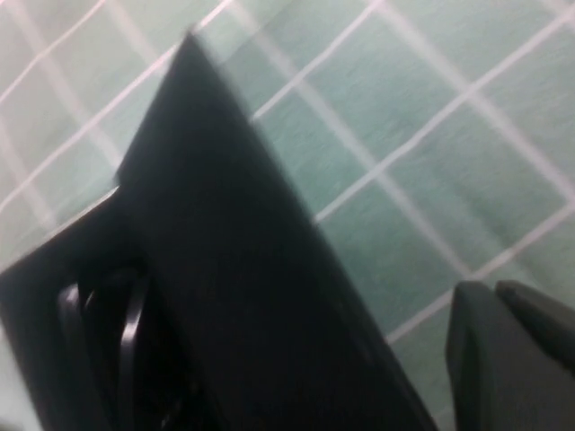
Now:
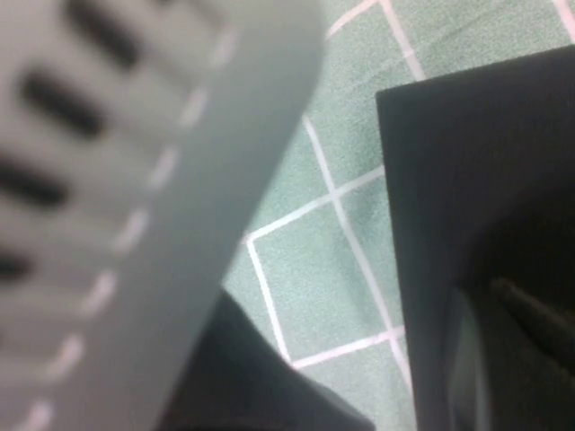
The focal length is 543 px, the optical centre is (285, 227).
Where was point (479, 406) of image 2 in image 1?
on the gripper
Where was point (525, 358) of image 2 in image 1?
on the gripper
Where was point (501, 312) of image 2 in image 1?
on the gripper
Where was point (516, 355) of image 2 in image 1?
on the gripper
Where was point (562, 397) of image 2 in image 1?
on the gripper
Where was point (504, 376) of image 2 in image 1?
on the gripper
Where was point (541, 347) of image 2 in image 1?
on the gripper
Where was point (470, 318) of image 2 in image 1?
on the gripper
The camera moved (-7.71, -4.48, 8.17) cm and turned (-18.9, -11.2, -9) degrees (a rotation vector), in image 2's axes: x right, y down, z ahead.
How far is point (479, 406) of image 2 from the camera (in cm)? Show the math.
Same point in image 1: it moves with the camera, so can't triangulate
Depth ≈ 6.4 cm
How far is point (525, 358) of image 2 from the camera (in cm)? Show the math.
Same point in image 1: it moves with the camera, so can't triangulate
Depth ≈ 8.0 cm
